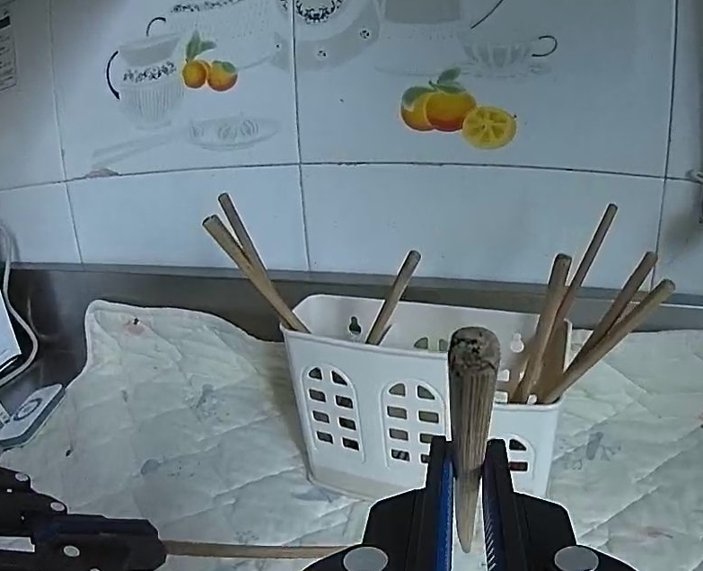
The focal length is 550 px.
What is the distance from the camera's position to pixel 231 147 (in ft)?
1.75

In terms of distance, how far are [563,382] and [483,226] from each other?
0.662 ft

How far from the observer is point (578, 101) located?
0.41 metres

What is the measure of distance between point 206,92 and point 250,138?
69 millimetres

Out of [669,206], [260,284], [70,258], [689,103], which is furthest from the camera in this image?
[70,258]

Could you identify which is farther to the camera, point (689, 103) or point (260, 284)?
point (689, 103)

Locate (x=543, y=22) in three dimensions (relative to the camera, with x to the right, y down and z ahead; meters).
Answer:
(0.148, -0.219, 0.397)

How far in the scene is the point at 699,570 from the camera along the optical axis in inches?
11.27

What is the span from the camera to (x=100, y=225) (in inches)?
24.77

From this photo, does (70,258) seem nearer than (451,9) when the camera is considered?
No

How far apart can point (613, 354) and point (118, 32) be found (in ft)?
1.97

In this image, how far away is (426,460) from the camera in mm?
375

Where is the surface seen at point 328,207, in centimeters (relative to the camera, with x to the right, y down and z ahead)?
(-2.3, -7.4, 52.5)

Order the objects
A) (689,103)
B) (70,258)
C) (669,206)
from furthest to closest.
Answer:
(70,258) → (669,206) → (689,103)

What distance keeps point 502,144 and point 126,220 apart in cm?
42.8

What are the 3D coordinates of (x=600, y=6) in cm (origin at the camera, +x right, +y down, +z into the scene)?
(19.0, -23.2, 37.5)

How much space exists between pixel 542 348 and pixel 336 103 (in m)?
0.28

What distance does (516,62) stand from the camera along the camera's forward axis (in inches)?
16.46

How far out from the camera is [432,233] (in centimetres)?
50.2

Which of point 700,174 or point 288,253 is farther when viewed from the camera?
point 288,253

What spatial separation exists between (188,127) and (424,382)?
1.201 feet

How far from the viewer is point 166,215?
589 millimetres

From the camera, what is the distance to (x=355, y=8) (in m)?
0.44
